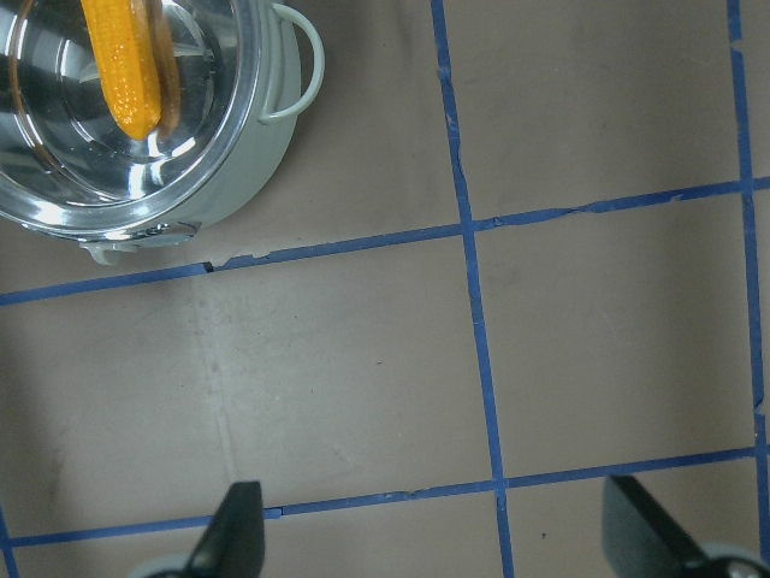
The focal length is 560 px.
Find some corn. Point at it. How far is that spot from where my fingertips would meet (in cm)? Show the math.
Where the fingertips would meet: pixel (430, 494), depth ~ 16.0 cm
Corn: pixel (118, 27), depth ~ 38.4 cm
Forward = object depth - fingertip depth = 38.4 - 16.0 = 22.4 cm
Right of the fingertips ~ -20.1 cm
Down from the fingertips ~ -23.9 cm
Straight-line distance = sqrt(forward**2 + right**2 + down**2) = sqrt(22.4**2 + (-20.1)**2 + (-23.9)**2) = 38.4 cm
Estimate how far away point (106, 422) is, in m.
0.520
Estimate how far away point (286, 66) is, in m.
0.377
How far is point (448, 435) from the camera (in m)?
0.510
